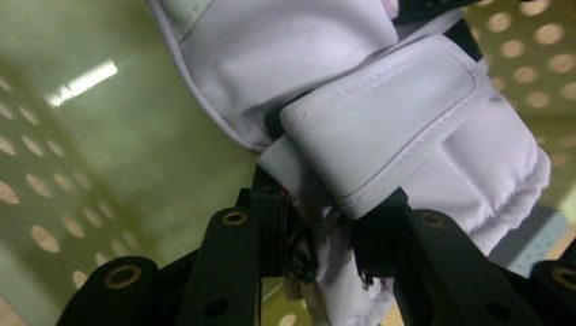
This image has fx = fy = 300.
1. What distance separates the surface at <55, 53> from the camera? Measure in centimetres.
approximately 13 centimetres
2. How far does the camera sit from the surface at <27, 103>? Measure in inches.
approximately 5 inches
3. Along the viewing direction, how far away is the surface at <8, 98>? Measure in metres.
approximately 0.11 metres
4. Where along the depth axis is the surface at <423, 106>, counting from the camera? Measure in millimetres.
approximately 70 millimetres
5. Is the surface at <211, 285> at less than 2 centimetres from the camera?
no
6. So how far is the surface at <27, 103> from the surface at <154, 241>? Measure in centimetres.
approximately 8 centimetres
